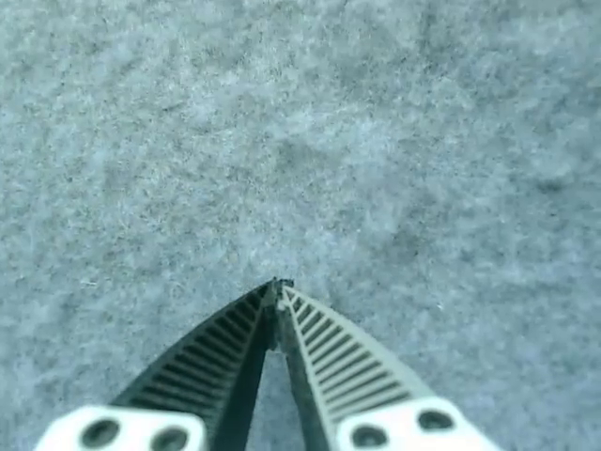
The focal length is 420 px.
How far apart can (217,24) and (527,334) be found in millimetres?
147

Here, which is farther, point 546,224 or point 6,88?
point 6,88

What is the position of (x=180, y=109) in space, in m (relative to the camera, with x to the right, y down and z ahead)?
(-0.044, -0.042, 0.154)

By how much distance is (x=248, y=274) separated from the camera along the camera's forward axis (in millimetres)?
144

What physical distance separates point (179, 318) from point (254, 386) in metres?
0.053

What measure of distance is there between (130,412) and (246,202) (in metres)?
0.083

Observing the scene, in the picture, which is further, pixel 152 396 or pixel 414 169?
pixel 414 169

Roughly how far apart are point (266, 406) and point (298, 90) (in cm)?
10.7

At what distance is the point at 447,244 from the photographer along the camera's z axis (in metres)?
0.134

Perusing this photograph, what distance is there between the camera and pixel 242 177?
0.148 meters

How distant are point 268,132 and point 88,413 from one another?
4.00 inches

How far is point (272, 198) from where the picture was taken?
145 millimetres

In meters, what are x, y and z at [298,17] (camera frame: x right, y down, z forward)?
(-0.001, -0.073, 0.149)

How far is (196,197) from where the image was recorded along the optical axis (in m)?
0.150

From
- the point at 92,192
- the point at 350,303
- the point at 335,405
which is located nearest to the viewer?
the point at 335,405

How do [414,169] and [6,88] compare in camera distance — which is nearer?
[414,169]

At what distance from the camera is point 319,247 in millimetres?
141

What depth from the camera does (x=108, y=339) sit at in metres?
0.151

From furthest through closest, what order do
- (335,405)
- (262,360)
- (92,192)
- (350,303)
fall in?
(92,192) > (350,303) > (262,360) > (335,405)

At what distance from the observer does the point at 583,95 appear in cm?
13.1

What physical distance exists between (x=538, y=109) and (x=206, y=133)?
0.110 meters

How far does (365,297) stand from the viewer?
5.39 inches

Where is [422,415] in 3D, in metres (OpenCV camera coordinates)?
(0.022, 0.034, 0.076)
